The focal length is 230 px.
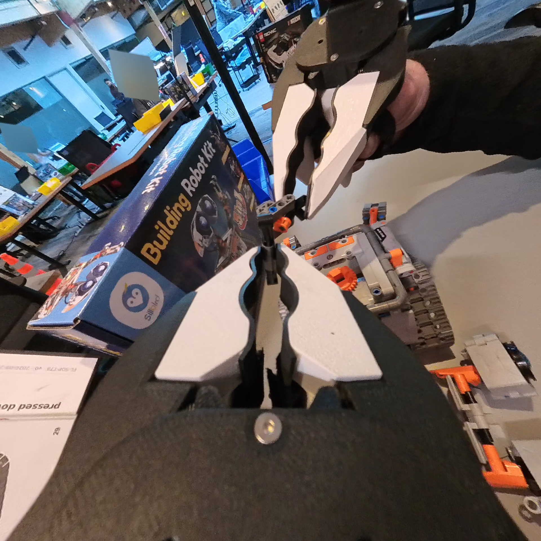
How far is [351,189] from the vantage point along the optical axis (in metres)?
0.439

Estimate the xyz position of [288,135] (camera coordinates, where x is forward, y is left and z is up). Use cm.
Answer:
(16.6, -1.3, 9.9)

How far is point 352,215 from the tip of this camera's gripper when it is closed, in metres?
0.297

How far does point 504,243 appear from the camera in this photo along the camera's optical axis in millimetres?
267

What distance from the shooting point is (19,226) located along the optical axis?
284.4cm

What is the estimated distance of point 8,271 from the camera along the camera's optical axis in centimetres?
423.5

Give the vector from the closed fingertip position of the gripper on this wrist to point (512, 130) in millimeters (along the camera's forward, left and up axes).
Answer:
(74, -241, 124)

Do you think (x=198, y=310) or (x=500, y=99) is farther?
(x=500, y=99)

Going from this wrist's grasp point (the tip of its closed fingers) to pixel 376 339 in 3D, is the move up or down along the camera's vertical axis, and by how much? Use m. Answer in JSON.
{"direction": "down", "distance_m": 0.038}

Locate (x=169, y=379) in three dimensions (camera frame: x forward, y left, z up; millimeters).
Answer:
(63, 28, -30)

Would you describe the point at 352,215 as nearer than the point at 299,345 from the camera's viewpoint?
No

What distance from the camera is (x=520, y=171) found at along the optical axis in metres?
0.310

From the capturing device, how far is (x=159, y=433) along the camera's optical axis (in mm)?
48

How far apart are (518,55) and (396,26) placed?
15.1 cm

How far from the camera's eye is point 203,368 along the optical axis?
0.065m

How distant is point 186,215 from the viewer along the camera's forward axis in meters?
0.245

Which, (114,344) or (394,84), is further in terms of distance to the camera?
(114,344)

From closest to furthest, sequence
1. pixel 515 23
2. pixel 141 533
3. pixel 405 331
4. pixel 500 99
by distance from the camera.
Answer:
1. pixel 141 533
2. pixel 405 331
3. pixel 500 99
4. pixel 515 23

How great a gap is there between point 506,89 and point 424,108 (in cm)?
7.3

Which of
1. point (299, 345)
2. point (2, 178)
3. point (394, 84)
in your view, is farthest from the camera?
point (2, 178)

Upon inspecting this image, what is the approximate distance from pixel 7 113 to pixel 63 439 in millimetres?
7467

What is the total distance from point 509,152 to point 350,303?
31.6 cm

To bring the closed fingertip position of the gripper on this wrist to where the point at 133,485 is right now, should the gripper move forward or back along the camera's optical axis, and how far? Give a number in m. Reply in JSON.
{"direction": "back", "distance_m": 0.110}

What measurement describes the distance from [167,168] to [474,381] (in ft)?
1.154

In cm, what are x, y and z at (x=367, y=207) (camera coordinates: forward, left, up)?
(26.8, -11.5, 7.4)

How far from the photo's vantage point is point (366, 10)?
0.515 ft

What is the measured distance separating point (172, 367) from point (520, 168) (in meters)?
0.477
